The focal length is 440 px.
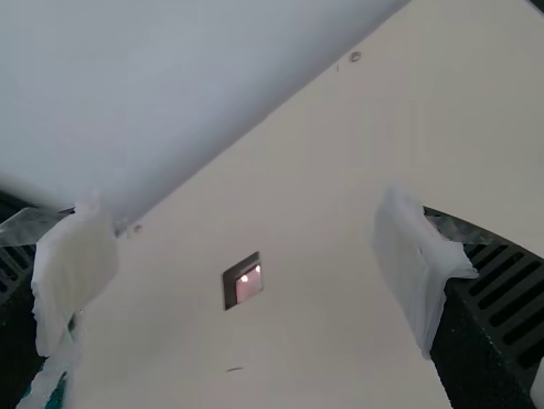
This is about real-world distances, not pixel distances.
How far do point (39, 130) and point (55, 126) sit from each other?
0.087 ft

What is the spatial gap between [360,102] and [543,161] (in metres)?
0.212

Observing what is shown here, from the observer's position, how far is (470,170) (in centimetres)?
37.1

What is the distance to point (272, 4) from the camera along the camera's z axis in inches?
21.47

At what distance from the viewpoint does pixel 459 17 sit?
450 millimetres

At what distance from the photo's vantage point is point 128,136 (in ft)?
2.192

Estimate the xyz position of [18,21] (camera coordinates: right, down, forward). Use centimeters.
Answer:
(-30.5, -21.9, 52.1)

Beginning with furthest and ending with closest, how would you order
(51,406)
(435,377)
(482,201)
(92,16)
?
(51,406) > (92,16) > (482,201) > (435,377)

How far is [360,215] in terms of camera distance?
0.429 metres

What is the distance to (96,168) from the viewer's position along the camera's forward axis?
27.85 inches

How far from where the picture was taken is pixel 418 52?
0.468 m

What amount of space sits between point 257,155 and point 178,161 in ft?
0.623

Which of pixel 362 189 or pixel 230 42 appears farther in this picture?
pixel 230 42

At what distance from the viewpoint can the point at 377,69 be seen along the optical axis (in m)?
0.498

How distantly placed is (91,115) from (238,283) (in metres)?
0.340

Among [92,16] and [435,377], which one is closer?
[435,377]

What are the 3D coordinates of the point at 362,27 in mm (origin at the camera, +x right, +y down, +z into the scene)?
(120, -233, 579)

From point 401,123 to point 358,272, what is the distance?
16.0 centimetres

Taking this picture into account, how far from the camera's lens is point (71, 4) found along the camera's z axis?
0.515m

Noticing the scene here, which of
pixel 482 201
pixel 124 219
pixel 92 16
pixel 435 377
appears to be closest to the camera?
pixel 435 377

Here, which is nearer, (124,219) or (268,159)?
(268,159)

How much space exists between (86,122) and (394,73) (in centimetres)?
43.8

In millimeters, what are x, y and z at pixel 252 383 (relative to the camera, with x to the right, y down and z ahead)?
(-20, 180, 429)
